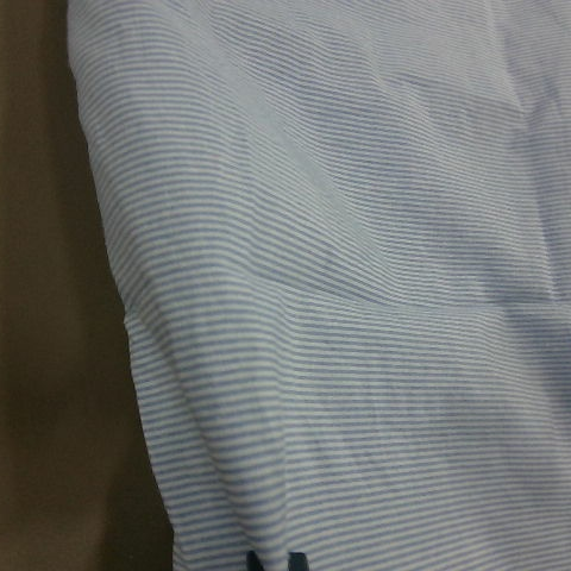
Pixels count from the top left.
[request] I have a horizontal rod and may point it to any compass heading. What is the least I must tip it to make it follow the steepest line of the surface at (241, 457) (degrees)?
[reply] 31 degrees
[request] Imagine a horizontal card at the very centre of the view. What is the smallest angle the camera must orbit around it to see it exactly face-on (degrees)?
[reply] 33 degrees
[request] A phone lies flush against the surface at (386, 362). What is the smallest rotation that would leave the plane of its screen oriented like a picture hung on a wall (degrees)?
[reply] 87 degrees
